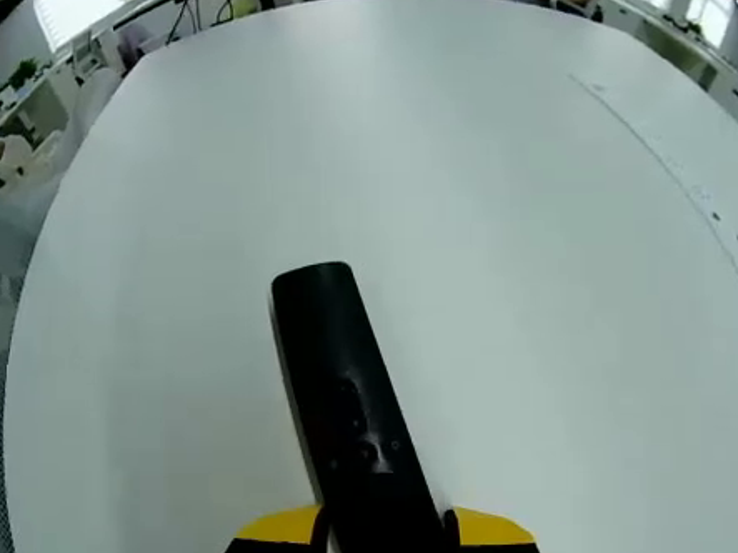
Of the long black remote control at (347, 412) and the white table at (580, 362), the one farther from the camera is the white table.
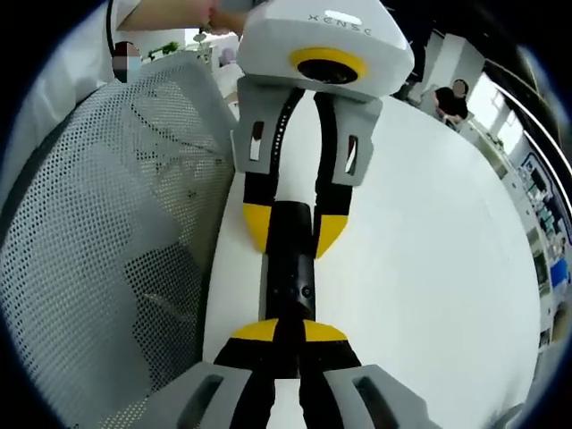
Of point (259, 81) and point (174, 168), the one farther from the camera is point (174, 168).
